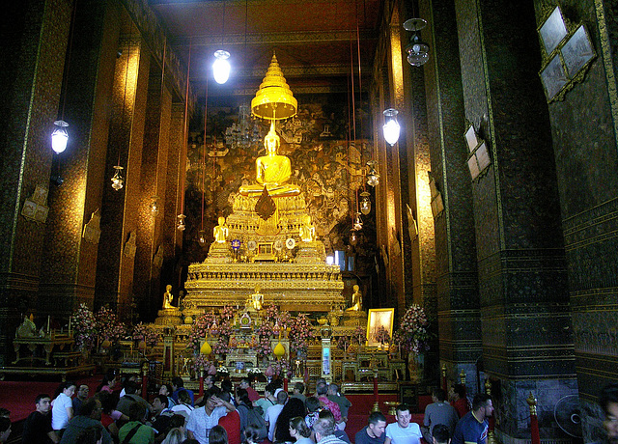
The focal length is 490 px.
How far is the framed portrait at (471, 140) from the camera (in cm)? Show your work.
Edge pixels: (469, 126), (475, 149)
Actual size ≈ 28.7 cm
Apparent size = √((475 − 469)² + (149 − 126)²) = 24 px
Depth = focal length × actual size ÷ apparent size = 490 × 28.7 ÷ 24 = 586.0 cm
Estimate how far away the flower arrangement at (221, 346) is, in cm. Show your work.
Edge pixels: (221, 336), (221, 354)
Actual size ≈ 30.2 cm
Apparent size = 354 − 336 = 18 px
Depth = focal length × actual size ÷ apparent size = 490 × 30.2 ÷ 18 = 822.1 cm
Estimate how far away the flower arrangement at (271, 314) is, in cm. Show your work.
Edge pixels: (272, 303), (272, 322)
Actual size ≈ 34.4 cm
Apparent size = 322 − 303 = 19 px
Depth = focal length × actual size ÷ apparent size = 490 × 34.4 ÷ 19 = 887.2 cm
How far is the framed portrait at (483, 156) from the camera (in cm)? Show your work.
Edge pixels: (483, 141), (481, 171)
Actual size ≈ 33.5 cm
Apparent size = √((483 − 481)² + (171 − 141)²) = 30 px
Depth = focal length × actual size ÷ apparent size = 490 × 33.5 ÷ 30 = 547.2 cm
